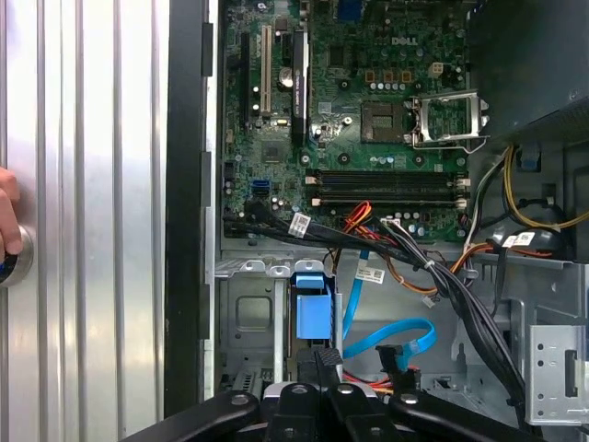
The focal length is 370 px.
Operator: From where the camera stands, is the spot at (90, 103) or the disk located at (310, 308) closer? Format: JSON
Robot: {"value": "disk located at (310, 308)"}
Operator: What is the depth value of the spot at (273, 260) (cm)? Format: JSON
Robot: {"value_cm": 28.1}
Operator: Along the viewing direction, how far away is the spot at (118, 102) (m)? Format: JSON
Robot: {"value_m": 0.381}
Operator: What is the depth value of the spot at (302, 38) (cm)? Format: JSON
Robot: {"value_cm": 29.7}
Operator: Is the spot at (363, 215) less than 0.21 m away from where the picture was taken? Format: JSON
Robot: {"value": false}
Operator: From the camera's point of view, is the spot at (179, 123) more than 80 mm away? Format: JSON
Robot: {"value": true}
